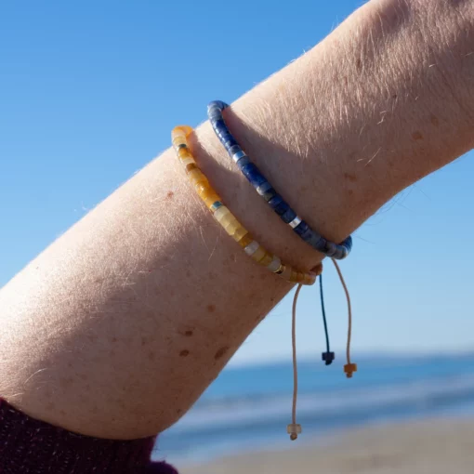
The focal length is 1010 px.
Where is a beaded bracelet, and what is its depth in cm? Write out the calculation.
Location: (230, 218)
Opposite edges: (171, 133), (301, 283)
Size in the image = sqrt((301 - 171)^2 + (283 - 133)^2) = 198 px
Actual size ≈ 6.0 cm
Distance from the camera = focal length * actual size / size in the image = 1010 * 6.0 / 198 = 30.6 cm
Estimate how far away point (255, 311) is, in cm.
31.3
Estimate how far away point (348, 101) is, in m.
0.30
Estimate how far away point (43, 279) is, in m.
0.31
